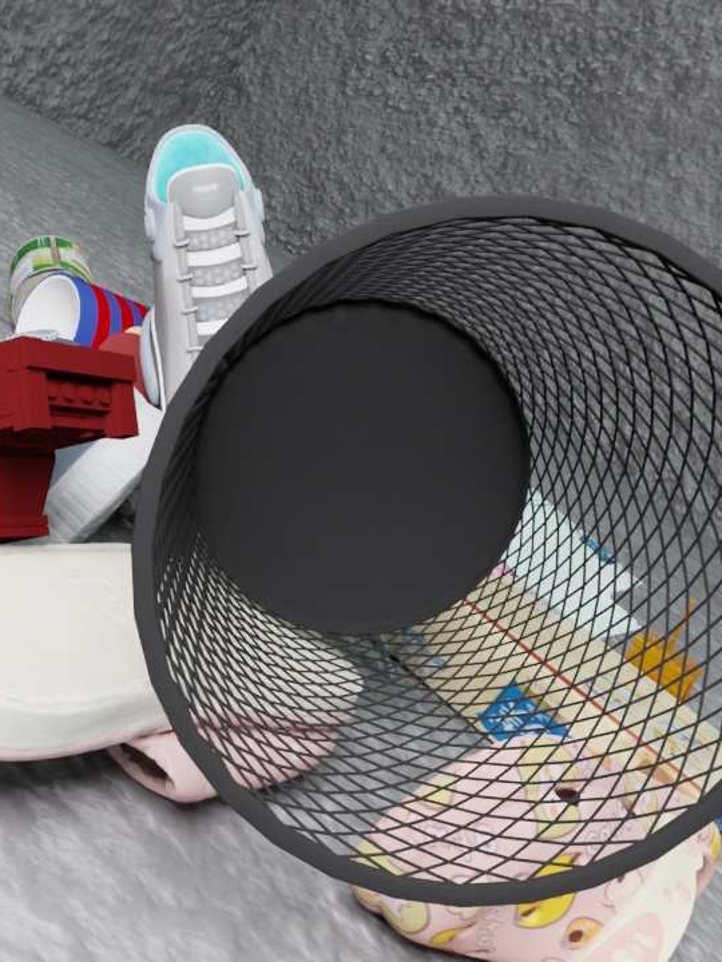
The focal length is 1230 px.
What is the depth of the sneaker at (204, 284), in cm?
62.5
